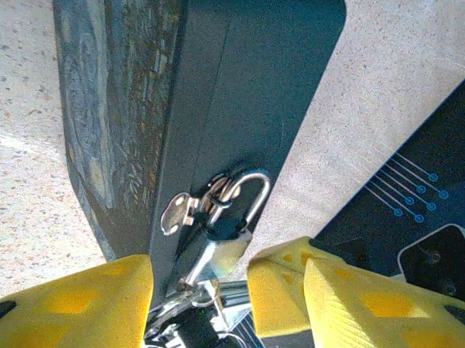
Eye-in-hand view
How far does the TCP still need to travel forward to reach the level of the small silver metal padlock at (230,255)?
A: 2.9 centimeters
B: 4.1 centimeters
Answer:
B
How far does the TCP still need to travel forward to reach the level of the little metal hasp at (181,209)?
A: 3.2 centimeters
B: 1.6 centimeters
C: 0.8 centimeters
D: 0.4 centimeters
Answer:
A
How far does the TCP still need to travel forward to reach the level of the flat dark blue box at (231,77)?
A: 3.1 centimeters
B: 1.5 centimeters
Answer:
A
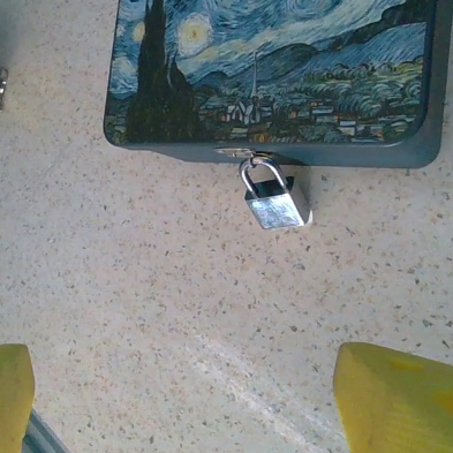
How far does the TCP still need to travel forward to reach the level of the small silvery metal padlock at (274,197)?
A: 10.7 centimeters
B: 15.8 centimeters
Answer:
B
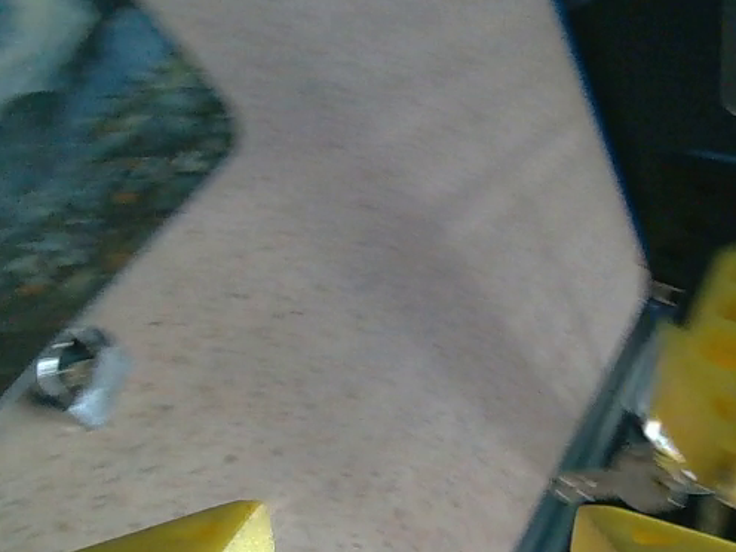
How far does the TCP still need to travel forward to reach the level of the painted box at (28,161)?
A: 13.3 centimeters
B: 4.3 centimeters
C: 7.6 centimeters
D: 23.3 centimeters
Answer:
C
